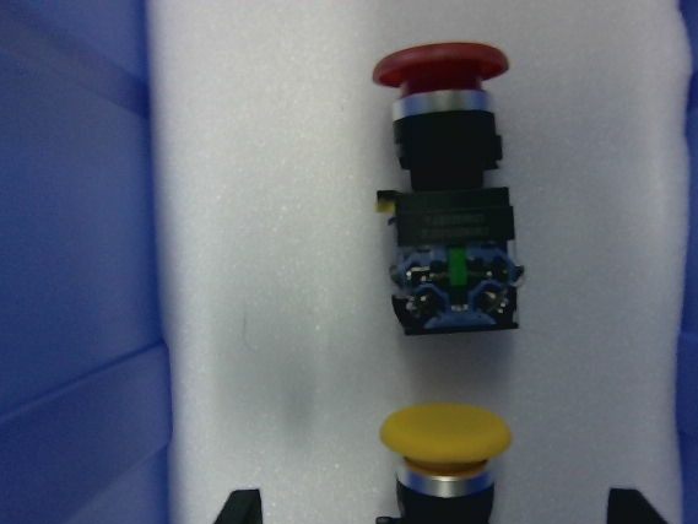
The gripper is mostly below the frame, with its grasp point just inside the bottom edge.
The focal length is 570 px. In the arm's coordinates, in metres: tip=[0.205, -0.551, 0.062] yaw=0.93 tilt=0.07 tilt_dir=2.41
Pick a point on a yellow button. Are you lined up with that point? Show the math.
Yellow button: pixel (434, 432)
Going straight down, the gripper lands at: (439, 500)
Offset right in the image ≈ 0.000 m
Offset up in the image ≈ 0.016 m
Image right, in the arm's axes = (cos(yaw), sin(yaw)) = (cos(0.93), sin(0.93)) = (0.598, 0.802)
Image up, in the arm's axes = (-sin(yaw), cos(yaw)) = (-0.802, 0.598)
Move = offset right * image right + offset up * image up = 0.000 * (0.598, 0.802) + 0.016 * (-0.802, 0.598) = (-0.013, 0.010) m
Goal = tip + move = (0.205, -0.551) + (-0.013, 0.010) = (0.192, -0.541) m
Length of the move = sqrt((-0.013)^2 + 0.010^2) = 0.016 m
Lined up (within 0.02 m)? 0.016 < 0.02, so yes
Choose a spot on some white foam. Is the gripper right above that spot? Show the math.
White foam: pixel (292, 358)
Going straight down, the gripper lands at: (439, 500)
Offset right in the image ≈ -0.046 m
Offset up in the image ≈ 0.037 m
Image right, in the arm's axes = (cos(yaw), sin(yaw)) = (cos(0.93), sin(0.93)) = (0.598, 0.802)
Image up, in the arm's axes = (-sin(yaw), cos(yaw)) = (-0.802, 0.598)
Move = offset right * image right + offset up * image up = -0.046 * (0.598, 0.802) + 0.037 * (-0.802, 0.598) = (-0.057, -0.015) m
Goal = tip + move = (0.205, -0.551) + (-0.057, -0.015) = (0.148, -0.566) m
Length of the move = sqrt((-0.057)^2 + (-0.015)^2) = 0.059 m
Lined up (within 0.02 m)? 0.059 >= 0.02, so no
